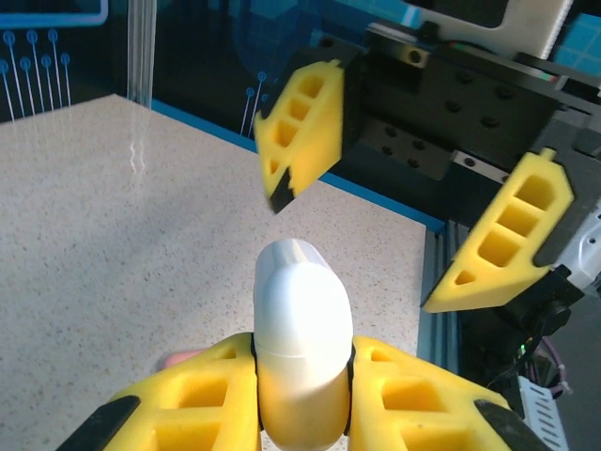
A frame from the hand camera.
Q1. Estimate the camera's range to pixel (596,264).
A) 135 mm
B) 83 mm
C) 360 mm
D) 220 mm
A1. C)

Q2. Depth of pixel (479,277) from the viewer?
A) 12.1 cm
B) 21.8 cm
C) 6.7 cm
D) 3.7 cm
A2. A)

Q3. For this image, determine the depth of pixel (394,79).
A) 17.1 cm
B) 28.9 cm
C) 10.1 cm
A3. A)

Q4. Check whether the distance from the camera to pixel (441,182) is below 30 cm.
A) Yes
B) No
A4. B)

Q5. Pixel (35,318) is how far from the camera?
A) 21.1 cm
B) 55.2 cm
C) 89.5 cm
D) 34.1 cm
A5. D)

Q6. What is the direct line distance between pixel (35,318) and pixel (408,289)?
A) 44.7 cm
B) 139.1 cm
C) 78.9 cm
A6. A)

